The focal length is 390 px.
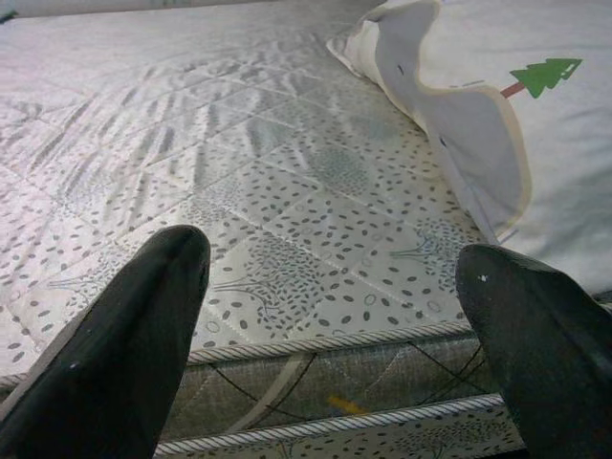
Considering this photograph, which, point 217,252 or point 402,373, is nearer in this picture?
point 402,373

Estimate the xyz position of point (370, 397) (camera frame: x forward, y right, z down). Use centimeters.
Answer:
(28.4, 4.5, 12.4)

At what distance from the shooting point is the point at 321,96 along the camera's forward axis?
63.0cm

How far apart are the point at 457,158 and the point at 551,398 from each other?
0.327 metres

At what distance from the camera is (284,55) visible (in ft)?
2.644

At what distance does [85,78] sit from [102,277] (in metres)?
0.587

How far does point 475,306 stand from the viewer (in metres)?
0.093

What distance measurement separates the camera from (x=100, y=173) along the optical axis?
467 millimetres

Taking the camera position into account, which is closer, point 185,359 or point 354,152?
point 185,359

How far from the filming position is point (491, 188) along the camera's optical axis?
0.321 meters

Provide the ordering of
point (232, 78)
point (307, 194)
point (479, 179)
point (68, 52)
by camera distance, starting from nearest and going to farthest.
point (479, 179)
point (307, 194)
point (232, 78)
point (68, 52)

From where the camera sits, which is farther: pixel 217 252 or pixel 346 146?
pixel 346 146

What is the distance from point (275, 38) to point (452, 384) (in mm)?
860

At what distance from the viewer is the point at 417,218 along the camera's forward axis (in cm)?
38.3

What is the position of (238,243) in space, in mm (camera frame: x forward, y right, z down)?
(359, -65, 14)

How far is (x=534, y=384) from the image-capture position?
72 millimetres

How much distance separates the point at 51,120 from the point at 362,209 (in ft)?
1.709

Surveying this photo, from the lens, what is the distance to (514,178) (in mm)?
300

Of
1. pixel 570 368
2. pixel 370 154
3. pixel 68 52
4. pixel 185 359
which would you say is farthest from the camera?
pixel 68 52

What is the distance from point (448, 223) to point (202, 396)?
10.42 inches

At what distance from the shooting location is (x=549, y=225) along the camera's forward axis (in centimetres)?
28.7

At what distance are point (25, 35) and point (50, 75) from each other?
397mm

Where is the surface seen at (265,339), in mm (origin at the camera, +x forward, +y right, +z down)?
(283, -32, 81)
